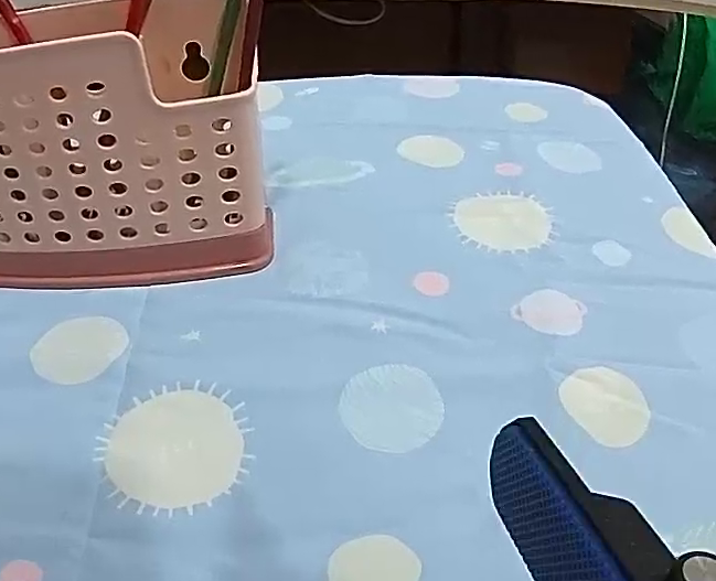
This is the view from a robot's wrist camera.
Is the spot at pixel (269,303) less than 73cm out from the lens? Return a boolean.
True

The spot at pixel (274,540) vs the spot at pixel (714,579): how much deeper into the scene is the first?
18.3cm.

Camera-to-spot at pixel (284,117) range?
51.4cm.

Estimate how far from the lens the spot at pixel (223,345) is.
33.4cm.

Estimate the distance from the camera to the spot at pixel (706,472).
27.9cm.

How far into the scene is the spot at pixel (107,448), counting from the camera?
28.4cm.

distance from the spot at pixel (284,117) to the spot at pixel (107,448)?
31.2cm.

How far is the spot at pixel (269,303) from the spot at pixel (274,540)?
13.8cm.

